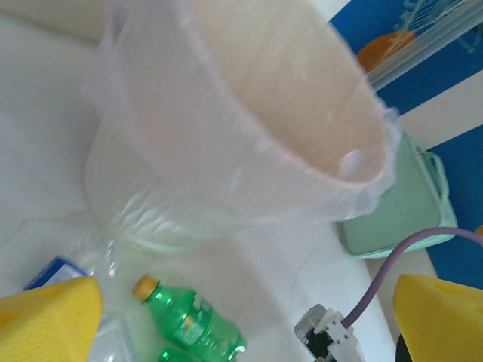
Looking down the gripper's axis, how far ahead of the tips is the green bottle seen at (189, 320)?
About 17.1 cm
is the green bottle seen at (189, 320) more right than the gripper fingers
No
